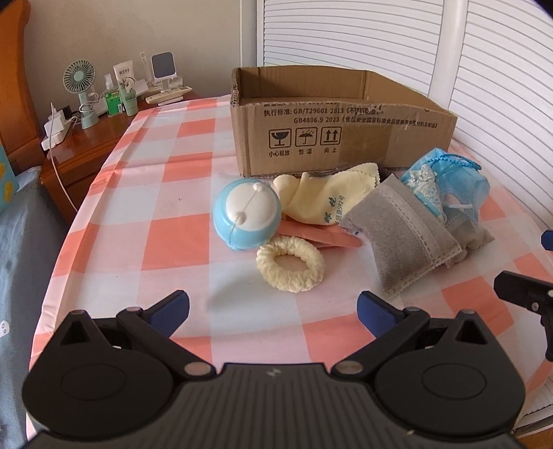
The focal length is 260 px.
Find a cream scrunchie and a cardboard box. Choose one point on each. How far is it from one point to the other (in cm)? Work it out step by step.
Cream scrunchie: pixel (283, 279), depth: about 16.4 cm
Cardboard box: pixel (298, 119), depth: about 21.1 cm
Offset in the image plane: about 13.1 cm
Depth offset = 21.1 - 16.4 = 4.7 cm
Total distance = sqrt(offset in the image plane^2 + depth offset^2) = sqrt(13.1^2 + 4.7^2) = 13.9 cm
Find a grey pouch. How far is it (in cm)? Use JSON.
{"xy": [410, 242], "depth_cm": 16.3}
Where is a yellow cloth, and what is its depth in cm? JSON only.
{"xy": [311, 200], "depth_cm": 20.9}
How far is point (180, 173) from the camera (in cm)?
26.5
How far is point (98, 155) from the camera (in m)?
0.464
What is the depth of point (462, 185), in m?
0.174
